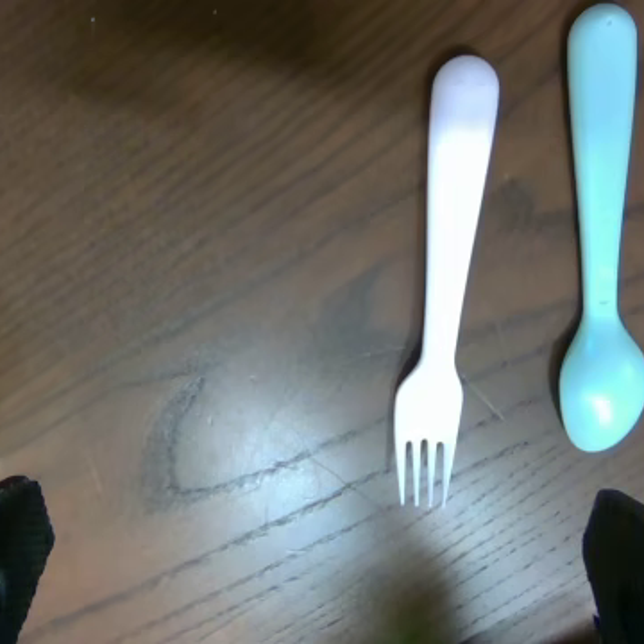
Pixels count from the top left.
**If a strip of tape covers one side edge of the picture far enough to hide the fork at 466,86 but not the spoon at 605,374, which edge is it on: right or left?**
left

**From the camera's angle, does the spoon at 605,374 head right if it's pushed at the fork at 466,86?**
no

**Going from the top of the image toward the bottom, which do you get to later: the spoon at 605,374 or the fork at 466,86?**
the spoon

